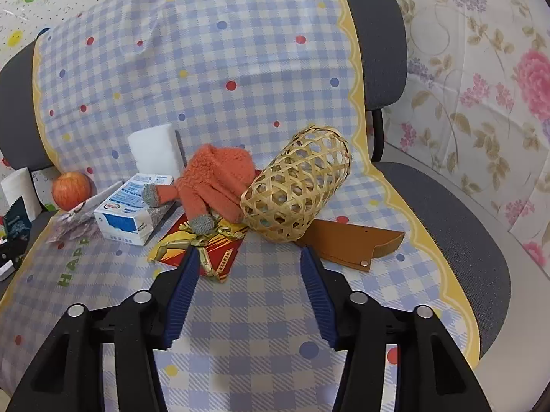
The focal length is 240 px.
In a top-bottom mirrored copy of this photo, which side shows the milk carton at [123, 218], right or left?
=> left
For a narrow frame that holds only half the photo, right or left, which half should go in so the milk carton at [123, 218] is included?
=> left
